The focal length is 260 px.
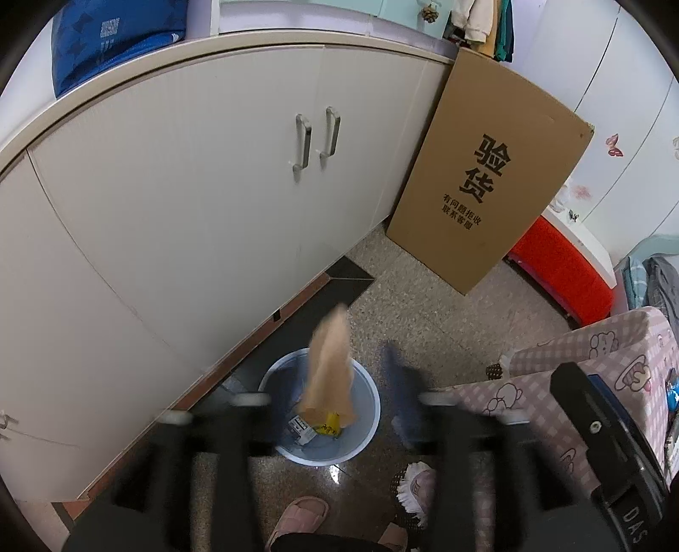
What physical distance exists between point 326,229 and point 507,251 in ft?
2.008

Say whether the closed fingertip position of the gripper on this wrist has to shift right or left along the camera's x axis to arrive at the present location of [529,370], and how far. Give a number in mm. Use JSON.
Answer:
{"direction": "right", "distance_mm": 349}

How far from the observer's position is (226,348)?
631mm

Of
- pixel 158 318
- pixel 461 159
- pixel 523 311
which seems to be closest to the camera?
pixel 158 318

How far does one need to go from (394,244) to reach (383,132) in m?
0.568

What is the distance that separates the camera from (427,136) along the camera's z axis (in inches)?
27.20

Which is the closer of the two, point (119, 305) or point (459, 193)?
point (119, 305)

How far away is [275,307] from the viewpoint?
0.725 meters

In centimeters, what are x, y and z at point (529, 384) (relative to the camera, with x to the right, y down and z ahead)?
(24.6, 13.1, 25.9)

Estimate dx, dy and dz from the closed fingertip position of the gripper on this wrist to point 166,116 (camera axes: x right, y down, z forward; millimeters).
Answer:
(-173, -200, 44)

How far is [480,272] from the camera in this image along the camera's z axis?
882 millimetres

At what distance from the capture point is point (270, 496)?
0.517m

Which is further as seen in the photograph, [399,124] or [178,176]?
[399,124]

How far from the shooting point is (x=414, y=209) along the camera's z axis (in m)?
0.908

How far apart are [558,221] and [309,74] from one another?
3.778 feet

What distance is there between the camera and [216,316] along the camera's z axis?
0.499 metres

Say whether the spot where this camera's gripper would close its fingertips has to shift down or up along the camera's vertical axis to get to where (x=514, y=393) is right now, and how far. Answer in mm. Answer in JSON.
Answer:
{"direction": "down", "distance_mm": 113}

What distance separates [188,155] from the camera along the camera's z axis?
0.760 feet

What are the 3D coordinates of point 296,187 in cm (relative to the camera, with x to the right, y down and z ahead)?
(-8.3, -17.5, 44.5)

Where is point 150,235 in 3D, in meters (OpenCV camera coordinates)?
(-0.235, -0.059, 0.253)

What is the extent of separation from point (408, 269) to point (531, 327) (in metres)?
0.674

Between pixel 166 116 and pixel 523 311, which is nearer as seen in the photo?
pixel 166 116

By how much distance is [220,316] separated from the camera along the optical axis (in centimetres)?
51.1

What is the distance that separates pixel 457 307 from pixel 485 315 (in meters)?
0.146

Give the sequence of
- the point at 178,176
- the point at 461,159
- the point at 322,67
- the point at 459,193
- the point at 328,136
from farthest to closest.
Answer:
the point at 459,193 → the point at 461,159 → the point at 328,136 → the point at 322,67 → the point at 178,176

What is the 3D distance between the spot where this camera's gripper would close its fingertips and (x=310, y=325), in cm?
70.6

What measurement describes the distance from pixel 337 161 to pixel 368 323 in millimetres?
536
